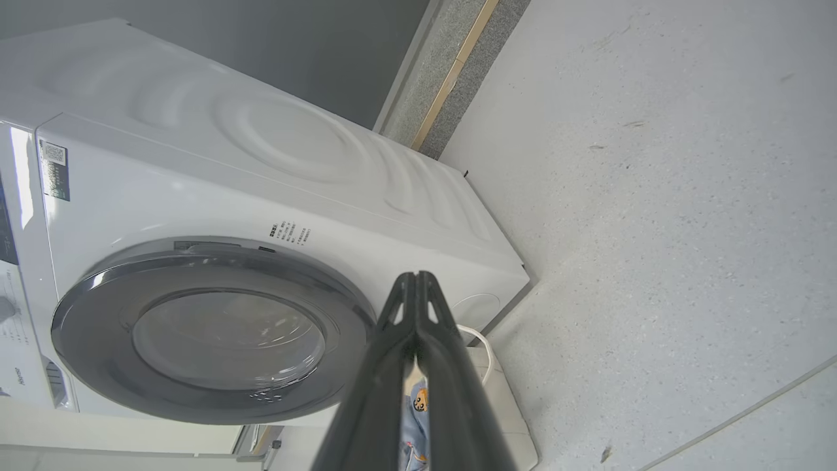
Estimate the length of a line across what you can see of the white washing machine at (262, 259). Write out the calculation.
Actual size ≈ 69.2 cm
Edges: (260, 422), (265, 84)
Apparent size = sqrt((265 - 260)^2 + (422 - 84)^2) = 338 px
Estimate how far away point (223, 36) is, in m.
1.034
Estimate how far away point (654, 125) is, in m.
0.524
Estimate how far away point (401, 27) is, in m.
1.152
